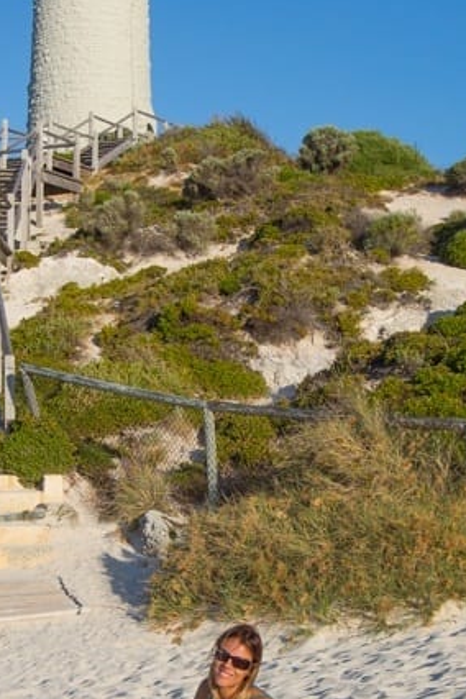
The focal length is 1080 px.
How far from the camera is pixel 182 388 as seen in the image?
14.7 meters

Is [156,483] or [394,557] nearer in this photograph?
[394,557]

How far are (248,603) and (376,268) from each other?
1177 centimetres

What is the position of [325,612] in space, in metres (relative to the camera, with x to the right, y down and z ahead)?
(0.65, 1.85, 7.53)

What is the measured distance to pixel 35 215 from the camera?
78.0ft

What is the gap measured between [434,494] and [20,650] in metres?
3.44

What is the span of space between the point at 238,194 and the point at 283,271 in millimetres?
5196

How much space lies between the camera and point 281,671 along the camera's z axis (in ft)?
22.5

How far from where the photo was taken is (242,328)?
17332 millimetres

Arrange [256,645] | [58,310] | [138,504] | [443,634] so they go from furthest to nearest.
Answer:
1. [58,310]
2. [138,504]
3. [443,634]
4. [256,645]

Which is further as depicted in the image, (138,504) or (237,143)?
(237,143)

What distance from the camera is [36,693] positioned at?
23.5 ft

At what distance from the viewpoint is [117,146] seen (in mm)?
28484

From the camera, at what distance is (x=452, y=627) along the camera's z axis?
7072 millimetres

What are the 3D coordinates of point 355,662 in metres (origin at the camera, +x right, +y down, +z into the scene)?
(0.78, 1.99, 6.78)

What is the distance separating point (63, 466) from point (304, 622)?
5127 mm

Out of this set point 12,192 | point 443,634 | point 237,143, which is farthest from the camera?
point 237,143

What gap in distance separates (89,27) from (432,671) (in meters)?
26.1

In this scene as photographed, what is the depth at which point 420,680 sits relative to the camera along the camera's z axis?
20.3ft

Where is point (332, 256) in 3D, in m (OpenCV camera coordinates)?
(1.77, -1.64, 19.39)

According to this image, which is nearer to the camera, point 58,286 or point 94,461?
point 94,461

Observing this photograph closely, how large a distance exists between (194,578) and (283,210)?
1456 centimetres

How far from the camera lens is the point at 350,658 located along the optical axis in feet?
22.5
